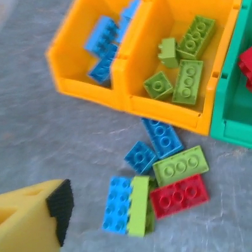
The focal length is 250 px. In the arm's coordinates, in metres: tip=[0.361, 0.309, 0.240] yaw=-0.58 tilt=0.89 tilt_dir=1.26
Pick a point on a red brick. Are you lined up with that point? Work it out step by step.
Red brick: pixel (178, 195)
Where the gripper would land if lowered vertically: (222, 198)
Gap right in the image ≈ -0.049 m
Gap up in the image ≈ 0.003 m
Image right, in the arm's axes = (cos(yaw), sin(yaw)) = (cos(-0.58), sin(-0.58)) = (0.836, -0.548)
Image up, in the arm's axes = (-sin(yaw), cos(yaw)) = (0.548, 0.836)
Move = gap right × image right + gap up × image up = -0.049 × (0.836, -0.548) + 0.003 × (0.548, 0.836) = (-0.039, 0.029) m
Goal = tip + move = (0.361, 0.309) + (-0.039, 0.029) = (0.322, 0.338) m
Distance to move = √((-0.039)² + 0.029²) = 0.049 m
Lined up (within 0.02 m)? 0.049 ≥ 0.02, so no
